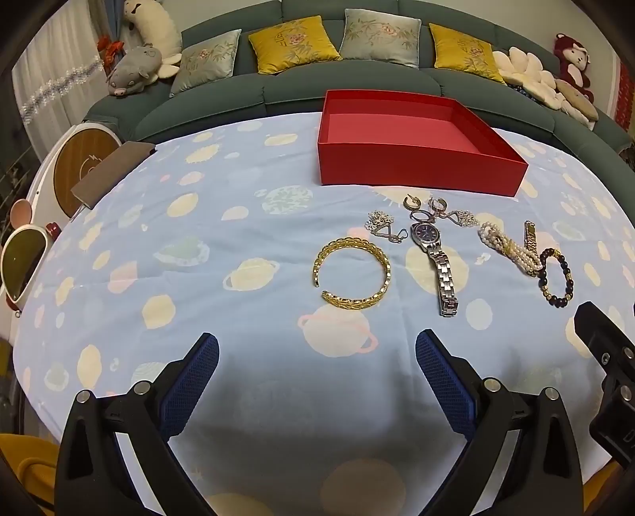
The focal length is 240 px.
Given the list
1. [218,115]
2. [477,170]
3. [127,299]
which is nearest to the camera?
[127,299]

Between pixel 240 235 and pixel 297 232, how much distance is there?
0.052m

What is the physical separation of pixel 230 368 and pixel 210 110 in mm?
1032

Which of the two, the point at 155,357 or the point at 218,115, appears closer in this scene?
the point at 155,357

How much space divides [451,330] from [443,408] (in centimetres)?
8.0

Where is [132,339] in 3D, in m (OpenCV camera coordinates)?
(-0.155, 0.061, 0.155)

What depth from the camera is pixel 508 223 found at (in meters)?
0.196

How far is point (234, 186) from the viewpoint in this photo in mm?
267

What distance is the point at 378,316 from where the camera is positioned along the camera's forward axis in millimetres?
157

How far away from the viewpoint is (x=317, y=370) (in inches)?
5.46

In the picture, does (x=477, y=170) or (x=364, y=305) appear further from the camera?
(x=477, y=170)

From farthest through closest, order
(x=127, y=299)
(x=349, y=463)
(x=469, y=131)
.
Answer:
(x=469, y=131) > (x=127, y=299) > (x=349, y=463)

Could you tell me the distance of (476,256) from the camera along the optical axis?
17.7cm

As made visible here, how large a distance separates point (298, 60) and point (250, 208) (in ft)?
3.709

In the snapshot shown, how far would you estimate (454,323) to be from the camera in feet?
0.481

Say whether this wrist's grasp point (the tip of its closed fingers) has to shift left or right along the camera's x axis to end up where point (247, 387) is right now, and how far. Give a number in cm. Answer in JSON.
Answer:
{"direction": "left", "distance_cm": 4.4}

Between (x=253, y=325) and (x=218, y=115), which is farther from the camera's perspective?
(x=218, y=115)

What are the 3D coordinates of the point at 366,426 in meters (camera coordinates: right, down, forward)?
(0.027, 0.089, 0.115)

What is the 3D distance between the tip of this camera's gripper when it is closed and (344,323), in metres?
0.031

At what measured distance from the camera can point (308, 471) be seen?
10.1 centimetres

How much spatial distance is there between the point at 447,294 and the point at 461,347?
0.129 feet

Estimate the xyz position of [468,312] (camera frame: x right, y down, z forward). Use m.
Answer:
(0.105, 0.032, 0.150)

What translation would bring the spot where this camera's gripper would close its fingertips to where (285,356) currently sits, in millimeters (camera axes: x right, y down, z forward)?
(-21, 21, 15)

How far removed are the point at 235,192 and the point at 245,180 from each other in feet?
0.081

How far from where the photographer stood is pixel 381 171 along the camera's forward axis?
226mm

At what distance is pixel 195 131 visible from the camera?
0.848 metres

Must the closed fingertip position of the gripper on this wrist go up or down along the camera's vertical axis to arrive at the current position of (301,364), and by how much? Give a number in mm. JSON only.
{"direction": "down", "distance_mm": 24}
